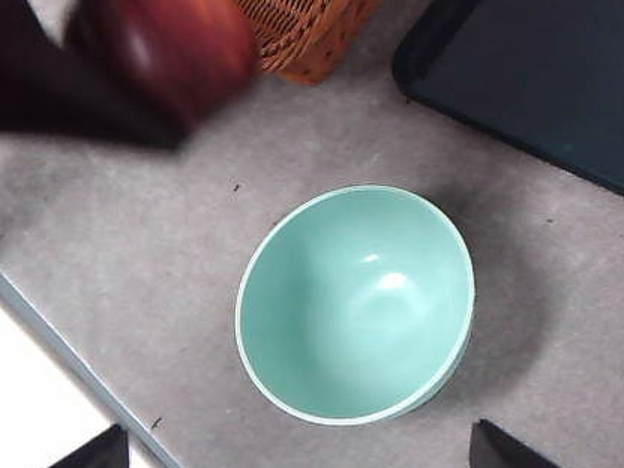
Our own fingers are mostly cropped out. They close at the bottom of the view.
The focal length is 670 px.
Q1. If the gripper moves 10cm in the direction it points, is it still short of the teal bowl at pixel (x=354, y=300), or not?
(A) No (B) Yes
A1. B

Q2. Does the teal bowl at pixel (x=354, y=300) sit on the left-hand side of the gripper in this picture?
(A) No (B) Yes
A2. A

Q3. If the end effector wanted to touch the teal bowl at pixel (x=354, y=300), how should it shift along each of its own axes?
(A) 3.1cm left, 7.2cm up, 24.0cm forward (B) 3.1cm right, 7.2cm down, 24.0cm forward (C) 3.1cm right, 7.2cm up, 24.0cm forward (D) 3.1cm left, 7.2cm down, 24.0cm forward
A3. B

